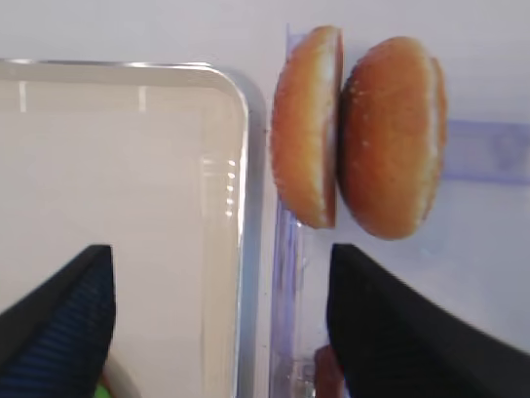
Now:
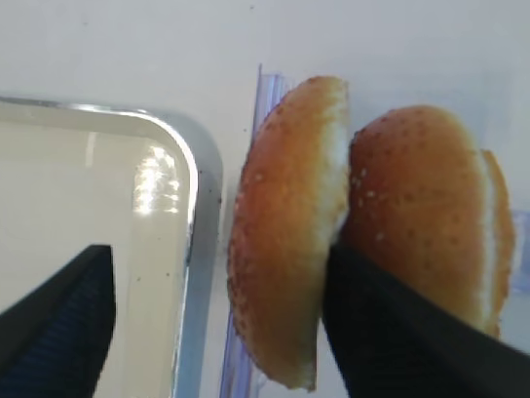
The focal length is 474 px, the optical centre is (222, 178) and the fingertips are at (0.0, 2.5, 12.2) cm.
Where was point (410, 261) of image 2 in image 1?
[384, 127]
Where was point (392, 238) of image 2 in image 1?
[373, 116]
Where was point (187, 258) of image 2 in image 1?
[244, 173]
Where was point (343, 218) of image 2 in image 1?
[331, 109]
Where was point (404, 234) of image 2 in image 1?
[379, 111]
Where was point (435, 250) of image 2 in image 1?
[398, 117]
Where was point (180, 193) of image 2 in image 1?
[236, 127]
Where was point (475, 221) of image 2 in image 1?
[421, 97]
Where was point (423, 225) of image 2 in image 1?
[390, 104]
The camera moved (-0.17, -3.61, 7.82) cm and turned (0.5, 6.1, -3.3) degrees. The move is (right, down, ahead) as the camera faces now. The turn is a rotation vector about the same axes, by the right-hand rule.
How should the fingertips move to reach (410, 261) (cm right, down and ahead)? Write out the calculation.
Same point in image 1: (384, 127)
Lens distortion: small
Without the rotation = (384, 127) rotated by (-0.5, -6.1, 3.3) degrees = (332, 140)
Parallax in y = 140 - 261 = -121 px
Pixels from centre = 140 - 178 = -38 px
Depth = (focal length * move down - pixels from centre * move ahead) / parallax = (474 * (-3.61) - (-38) * 7.82) / (-121) = (-1711.14 - (-297.16)) / (-121) = -1413.98 / (-121) = 11.7 cm
Right of the camera = (x - centre x) * depth / focal length = (410 - 222) * 11.7 / 474 = 4.6 cm
Down from the camera = (y - centre y) * depth / focal length = (261 - 178) * 11.7 / 474 = 2.0 cm
Offset = (right, down, depth) - fingertips = (4.6, 2.0, 11.7) - (0.0, 2.5, 12.2) = (4.6, -0.5, -0.5) cm
Between the fingers? maybe
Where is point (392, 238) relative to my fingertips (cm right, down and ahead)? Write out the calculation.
Same point in image 1: (373, 116)
Lens distortion: small
Without the rotation = (373, 116) rotated by (-0.5, -6.1, 3.3) degrees = (322, 129)
Parallax in y = 129 - 238 = -109 px
Pixels from centre = 129 - 178 = -49 px
Depth = (focal length * move down - pixels from centre * move ahead) / parallax = (474 * (-3.61) - (-49) * 7.82) / (-109) = (-1711.14 - (-383.18)) / (-109) = -1327.96 / (-109) = 12.2 cm
Right of the camera = (x - centre x) * depth / focal length = (392 - 222) * 12.2 / 474 = 4.4 cm
Down from the camera = (y - centre y) * depth / focal length = (238 - 178) * 12.2 / 474 = 1.5 cm
Offset = (right, down, depth) - fingertips = (4.4, 1.5, 12.2) - (0.0, 2.5, 12.2) = (4.4, -1.0, 0.0) cm
Between the fingers? maybe
